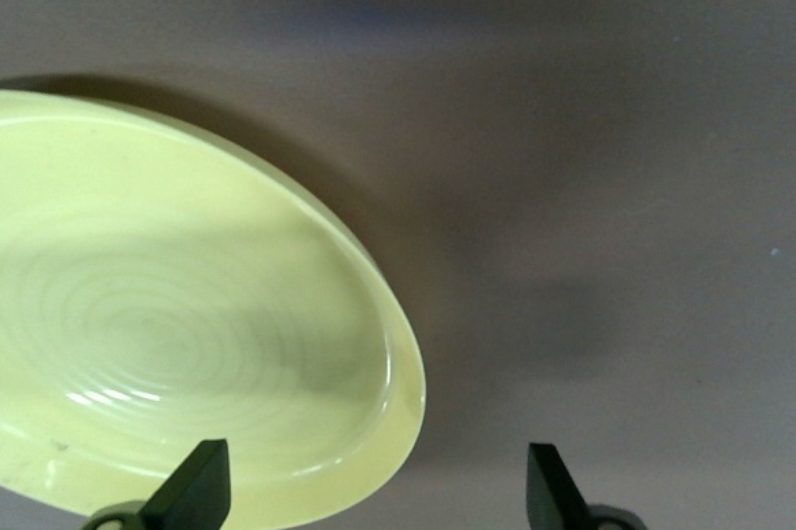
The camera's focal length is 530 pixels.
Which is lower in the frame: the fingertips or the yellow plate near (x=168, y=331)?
the fingertips

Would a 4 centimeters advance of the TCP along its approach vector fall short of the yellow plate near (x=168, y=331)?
no

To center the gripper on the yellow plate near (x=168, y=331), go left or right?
left

